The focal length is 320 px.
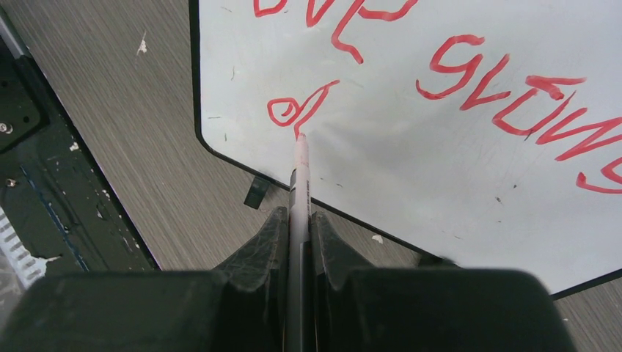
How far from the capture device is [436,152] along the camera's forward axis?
17.9 cm

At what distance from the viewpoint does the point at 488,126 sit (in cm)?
15.7

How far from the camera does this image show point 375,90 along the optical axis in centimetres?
16.6

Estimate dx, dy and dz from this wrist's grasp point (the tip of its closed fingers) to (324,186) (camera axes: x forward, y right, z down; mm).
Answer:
(89, 16, -14)

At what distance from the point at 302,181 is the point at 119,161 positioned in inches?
9.02

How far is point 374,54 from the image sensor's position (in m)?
0.154

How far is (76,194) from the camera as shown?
30.5 cm

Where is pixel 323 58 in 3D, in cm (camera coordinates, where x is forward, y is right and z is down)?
(16.5, 0.9, -6.3)

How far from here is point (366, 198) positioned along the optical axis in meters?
0.230

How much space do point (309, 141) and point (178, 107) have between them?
0.153 metres

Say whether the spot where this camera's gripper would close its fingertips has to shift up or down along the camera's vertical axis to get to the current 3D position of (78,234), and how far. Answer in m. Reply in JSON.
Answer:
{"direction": "down", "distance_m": 0.035}

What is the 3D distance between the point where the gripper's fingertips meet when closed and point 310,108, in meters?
0.074

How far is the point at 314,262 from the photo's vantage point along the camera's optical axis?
0.104 meters

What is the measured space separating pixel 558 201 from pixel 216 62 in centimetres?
21.1

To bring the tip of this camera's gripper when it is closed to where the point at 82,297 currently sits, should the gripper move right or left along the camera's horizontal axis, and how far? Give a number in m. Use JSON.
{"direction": "left", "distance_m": 0.020}

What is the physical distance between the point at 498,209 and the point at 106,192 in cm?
32.9

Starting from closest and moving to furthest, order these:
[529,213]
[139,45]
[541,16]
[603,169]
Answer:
1. [541,16]
2. [603,169]
3. [529,213]
4. [139,45]

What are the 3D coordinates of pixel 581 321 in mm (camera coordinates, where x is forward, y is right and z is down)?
(266, 232, 120)

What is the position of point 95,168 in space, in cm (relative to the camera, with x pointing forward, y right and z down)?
(30.6, -20.5, -1.2)

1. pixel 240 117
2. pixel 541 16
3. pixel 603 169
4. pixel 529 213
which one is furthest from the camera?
pixel 240 117

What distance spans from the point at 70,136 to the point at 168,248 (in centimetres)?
14.4

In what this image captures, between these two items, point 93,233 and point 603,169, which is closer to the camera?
point 603,169

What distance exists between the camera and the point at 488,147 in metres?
0.165

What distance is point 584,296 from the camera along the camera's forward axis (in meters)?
0.265

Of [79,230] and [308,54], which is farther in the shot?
[79,230]

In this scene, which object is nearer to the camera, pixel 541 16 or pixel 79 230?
pixel 541 16

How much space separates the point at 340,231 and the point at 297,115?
0.415ft
